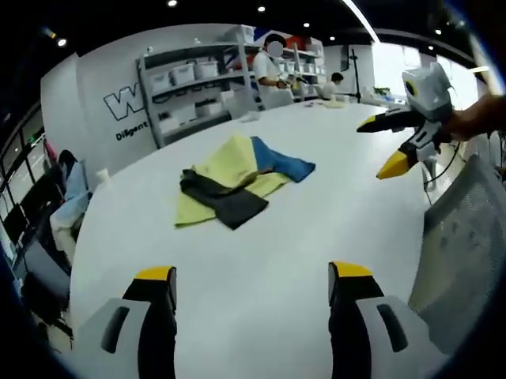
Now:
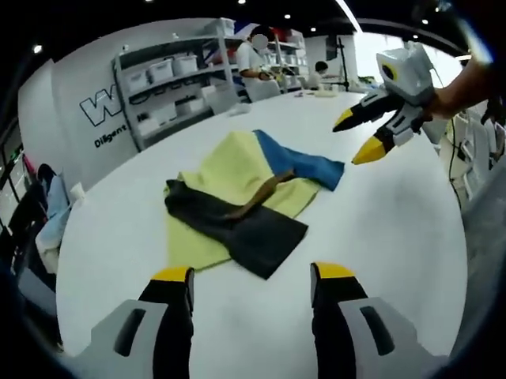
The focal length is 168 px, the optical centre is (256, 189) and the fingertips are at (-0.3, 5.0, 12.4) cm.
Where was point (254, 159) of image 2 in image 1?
[246, 158]
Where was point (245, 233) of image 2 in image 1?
[228, 203]
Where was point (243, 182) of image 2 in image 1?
[235, 173]
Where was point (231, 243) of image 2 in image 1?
[218, 208]
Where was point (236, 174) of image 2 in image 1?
[232, 167]
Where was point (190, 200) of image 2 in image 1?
[198, 182]
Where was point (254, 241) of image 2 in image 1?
[232, 208]
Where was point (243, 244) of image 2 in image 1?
[225, 209]
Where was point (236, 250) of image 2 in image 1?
[220, 212]
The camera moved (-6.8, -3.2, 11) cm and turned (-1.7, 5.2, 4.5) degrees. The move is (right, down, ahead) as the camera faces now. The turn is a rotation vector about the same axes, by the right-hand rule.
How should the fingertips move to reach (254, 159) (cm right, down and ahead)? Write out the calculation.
In image 1: (246, 158)
Lens distortion: small
With the camera's turn undone = (246, 158) rotated by (1.7, -5.2, -4.5) degrees = (228, 154)
Disparity in x = 228 - 254 = -26 px
Pixels from centre = 228 - 256 = -28 px
Depth = (focal length * move right - pixels from centre * move ahead) / disparity = (168 * (-6.8) - (-28) * 11) / (-26) = (-1142.4 - (-308)) / (-26) = -834.4 / (-26) = 32.1 cm
Right of the camera = (x - centre x) * depth / focal length = (254 - 256) * 32.1 / 168 = -0.4 cm
Down from the camera = (y - centre y) * depth / focal length = (159 - 189) * 32.1 / 168 = -5.7 cm
From the fingertips = (right, down, depth) - fingertips = (-0.4, -5.7, 32.1) - (-0.3, 5.0, 12.4) = (-0.1, -10.7, 19.7) cm
Between the fingers? no
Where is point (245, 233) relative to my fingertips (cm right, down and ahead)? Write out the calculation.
In image 1: (228, 203)
Lens distortion: small
With the camera's turn undone = (228, 203) rotated by (1.7, -5.2, -4.5) degrees = (213, 201)
Disparity in x = 213 - 245 = -32 px
Pixels from centre = 213 - 256 = -43 px
Depth = (focal length * move right - pixels from centre * move ahead) / disparity = (168 * (-6.8) - (-43) * 11) / (-32) = (-1142.4 - (-473)) / (-32) = -669.4 / (-32) = 20.9 cm
Right of the camera ≈ -1.4 cm
Down from the camera ≈ 5.6 cm
From the fingertips = (right, down, depth) - fingertips = (-1.4, 5.6, 20.9) - (-0.3, 5.0, 12.4) = (-1.1, 0.6, 8.5) cm
Between the fingers? no
